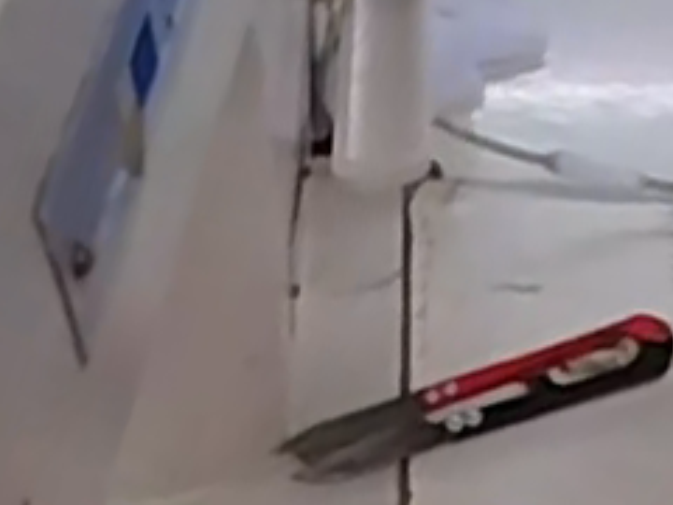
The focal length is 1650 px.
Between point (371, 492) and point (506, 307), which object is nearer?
point (371, 492)

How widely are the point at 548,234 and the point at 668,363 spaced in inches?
2.59

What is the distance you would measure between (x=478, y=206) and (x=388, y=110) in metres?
0.044

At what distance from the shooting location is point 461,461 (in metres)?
0.417

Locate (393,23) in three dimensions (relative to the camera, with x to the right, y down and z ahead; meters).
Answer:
(0.016, -0.065, 0.471)

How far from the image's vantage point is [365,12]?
458mm

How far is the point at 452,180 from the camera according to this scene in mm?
500

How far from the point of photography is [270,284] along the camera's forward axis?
1.366 feet

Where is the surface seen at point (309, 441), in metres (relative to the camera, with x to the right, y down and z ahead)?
(-0.007, 0.048, 0.422)

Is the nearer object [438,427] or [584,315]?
[438,427]

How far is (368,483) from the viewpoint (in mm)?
414

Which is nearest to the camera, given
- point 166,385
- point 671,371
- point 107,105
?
point 107,105

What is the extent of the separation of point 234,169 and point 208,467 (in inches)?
2.97

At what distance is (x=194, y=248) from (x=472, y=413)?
8.5 centimetres

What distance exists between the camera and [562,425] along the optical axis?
430mm

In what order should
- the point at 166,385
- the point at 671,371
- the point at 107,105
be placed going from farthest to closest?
the point at 671,371
the point at 166,385
the point at 107,105

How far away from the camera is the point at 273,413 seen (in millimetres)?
419

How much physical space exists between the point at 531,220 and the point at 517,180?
1.3 cm

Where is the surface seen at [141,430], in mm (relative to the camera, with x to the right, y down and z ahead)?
(-48, 44, 402)

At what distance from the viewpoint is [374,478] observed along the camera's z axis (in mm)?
414

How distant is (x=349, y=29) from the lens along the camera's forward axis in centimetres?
45.9

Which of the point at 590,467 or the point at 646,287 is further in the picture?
the point at 646,287

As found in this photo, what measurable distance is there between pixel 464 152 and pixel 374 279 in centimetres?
5.1
